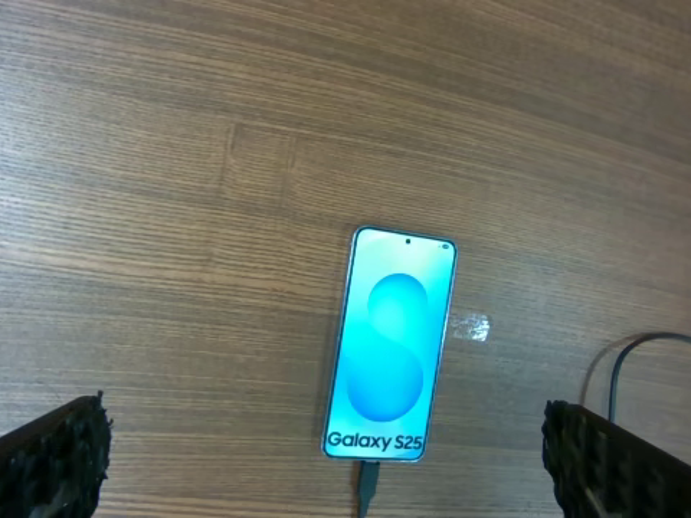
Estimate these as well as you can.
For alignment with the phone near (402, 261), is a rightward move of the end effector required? Yes.
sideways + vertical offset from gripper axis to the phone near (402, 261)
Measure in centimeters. Right: 4.3 cm and down: 5.7 cm.
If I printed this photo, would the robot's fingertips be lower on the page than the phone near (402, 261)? Yes.
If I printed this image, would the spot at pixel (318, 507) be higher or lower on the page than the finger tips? Lower.
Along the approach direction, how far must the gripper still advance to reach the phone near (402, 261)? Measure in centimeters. Around 19.3 cm.
